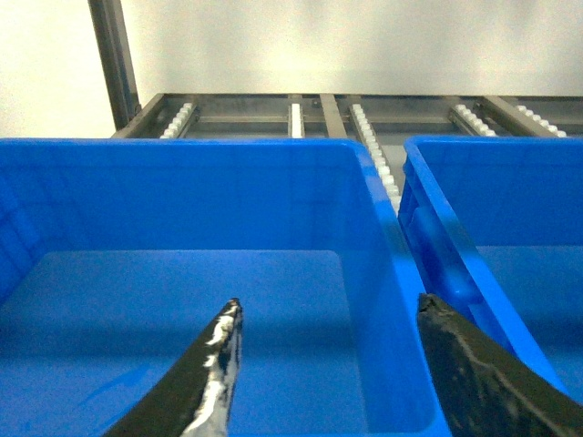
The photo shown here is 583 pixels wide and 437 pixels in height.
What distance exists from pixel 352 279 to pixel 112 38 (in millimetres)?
742

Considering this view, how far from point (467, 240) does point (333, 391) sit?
7.32 inches

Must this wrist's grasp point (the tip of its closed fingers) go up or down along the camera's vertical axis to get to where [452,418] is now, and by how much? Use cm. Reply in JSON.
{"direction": "down", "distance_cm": 2.1}

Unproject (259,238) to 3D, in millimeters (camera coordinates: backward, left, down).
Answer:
(-475, 53, 12)

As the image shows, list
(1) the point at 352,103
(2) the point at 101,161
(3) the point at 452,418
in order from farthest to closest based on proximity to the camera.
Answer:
(1) the point at 352,103 → (2) the point at 101,161 → (3) the point at 452,418

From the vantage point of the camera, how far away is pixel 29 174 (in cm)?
41.7

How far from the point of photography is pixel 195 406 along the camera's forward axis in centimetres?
6.6

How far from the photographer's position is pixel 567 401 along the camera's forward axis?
65 mm

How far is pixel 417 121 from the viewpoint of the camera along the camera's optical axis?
1009 mm

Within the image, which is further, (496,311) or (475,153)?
(475,153)

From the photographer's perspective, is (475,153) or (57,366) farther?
(475,153)

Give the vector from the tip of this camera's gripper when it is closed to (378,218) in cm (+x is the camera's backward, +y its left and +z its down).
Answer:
(-20.3, -5.5, -3.1)

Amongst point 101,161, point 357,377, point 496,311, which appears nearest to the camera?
point 496,311

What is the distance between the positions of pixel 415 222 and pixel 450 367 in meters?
0.27

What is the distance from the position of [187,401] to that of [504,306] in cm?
21.7

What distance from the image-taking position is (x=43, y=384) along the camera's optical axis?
0.35 meters

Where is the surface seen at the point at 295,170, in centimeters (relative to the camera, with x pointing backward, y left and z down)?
(-41.7, 0.6, -6.6)

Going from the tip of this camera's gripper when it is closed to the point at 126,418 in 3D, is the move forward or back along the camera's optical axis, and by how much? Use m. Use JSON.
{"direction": "back", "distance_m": 0.038}

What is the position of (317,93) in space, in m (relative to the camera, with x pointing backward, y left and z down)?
(-0.988, -0.045, -0.365)

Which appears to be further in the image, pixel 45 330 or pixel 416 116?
pixel 416 116

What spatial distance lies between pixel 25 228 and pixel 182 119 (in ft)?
1.74

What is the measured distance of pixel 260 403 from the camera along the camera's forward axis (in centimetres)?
33.6

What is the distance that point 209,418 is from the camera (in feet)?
0.24

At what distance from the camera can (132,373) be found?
1.173ft

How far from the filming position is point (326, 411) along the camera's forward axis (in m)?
0.33

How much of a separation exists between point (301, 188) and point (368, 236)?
0.409 feet

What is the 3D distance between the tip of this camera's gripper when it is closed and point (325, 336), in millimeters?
306
